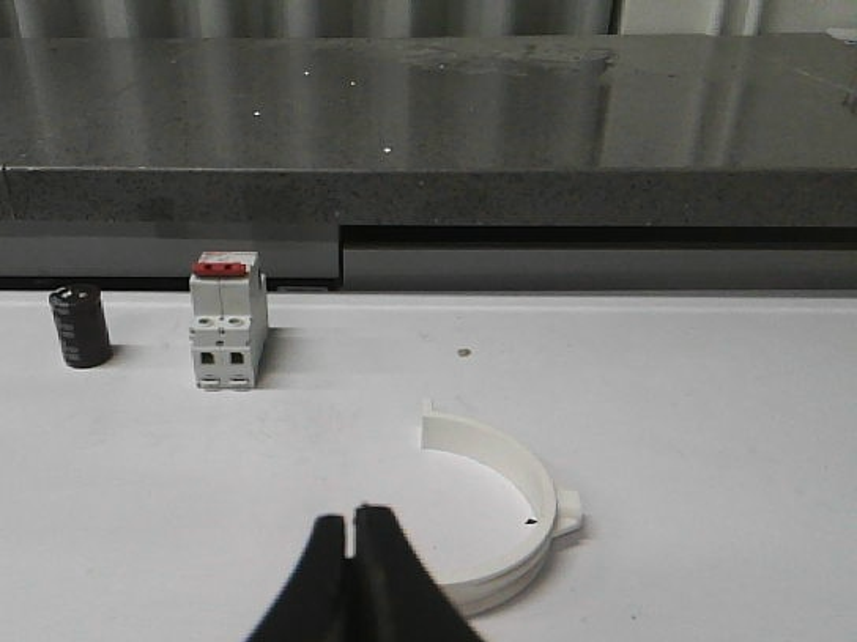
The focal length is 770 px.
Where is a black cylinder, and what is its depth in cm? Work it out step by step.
Pixel: (77, 313)
Opposite edges: (71, 285), (91, 366)
Apparent span = √((91 - 71)² + (366 - 285)²) = 83 px
Real span ≈ 5.2 cm
Distance = focal length · real span / apparent span = 770 · 5.2 / 83 = 48.2 cm
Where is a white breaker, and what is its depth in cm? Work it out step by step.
Pixel: (229, 329)
Opposite edges: (228, 252), (228, 387)
Apparent span = 387 - 252 = 135 px
Real span ≈ 8.1 cm
Distance = focal length · real span / apparent span = 770 · 8.1 / 135 = 46.2 cm
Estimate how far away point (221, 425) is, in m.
0.440
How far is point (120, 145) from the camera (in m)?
0.580
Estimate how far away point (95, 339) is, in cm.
48.9
